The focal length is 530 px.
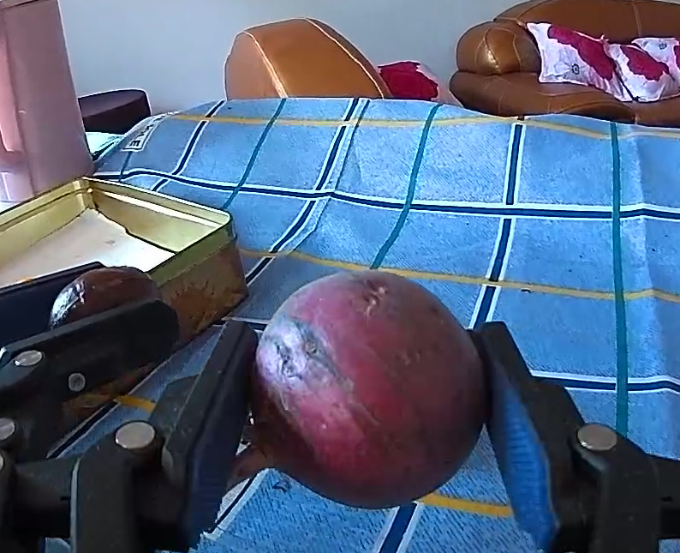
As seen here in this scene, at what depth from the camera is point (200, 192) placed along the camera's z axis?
0.46 meters

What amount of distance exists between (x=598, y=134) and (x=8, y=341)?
0.40 meters

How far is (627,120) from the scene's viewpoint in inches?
76.87

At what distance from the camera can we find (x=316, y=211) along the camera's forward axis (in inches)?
16.13

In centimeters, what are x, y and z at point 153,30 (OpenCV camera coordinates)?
(-92.1, -115.6, 222.9)

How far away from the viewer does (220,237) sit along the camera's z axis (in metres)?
0.30

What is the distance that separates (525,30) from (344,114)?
230.0 centimetres

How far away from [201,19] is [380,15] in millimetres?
910

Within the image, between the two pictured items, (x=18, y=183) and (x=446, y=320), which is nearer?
(x=446, y=320)

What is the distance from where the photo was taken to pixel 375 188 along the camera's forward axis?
16.22 inches

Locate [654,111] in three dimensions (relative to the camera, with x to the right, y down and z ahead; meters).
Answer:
(1.428, -0.704, 1.985)

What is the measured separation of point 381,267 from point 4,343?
9.52 inches

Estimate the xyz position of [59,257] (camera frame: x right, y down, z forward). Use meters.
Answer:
(-0.220, -0.008, 0.371)

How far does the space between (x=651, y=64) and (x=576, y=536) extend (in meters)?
2.78

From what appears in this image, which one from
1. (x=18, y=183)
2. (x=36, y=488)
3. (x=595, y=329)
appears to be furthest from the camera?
(x=18, y=183)

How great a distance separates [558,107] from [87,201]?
1943mm

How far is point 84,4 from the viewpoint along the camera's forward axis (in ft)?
6.80

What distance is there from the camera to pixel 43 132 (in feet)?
1.56

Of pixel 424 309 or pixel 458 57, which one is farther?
pixel 458 57

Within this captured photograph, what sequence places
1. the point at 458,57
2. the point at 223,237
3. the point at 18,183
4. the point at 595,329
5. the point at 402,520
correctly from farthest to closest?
the point at 458,57
the point at 18,183
the point at 223,237
the point at 595,329
the point at 402,520

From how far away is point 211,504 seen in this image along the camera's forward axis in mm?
82

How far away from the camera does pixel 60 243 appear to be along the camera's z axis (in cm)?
38.4

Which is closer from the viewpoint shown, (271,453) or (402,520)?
(271,453)
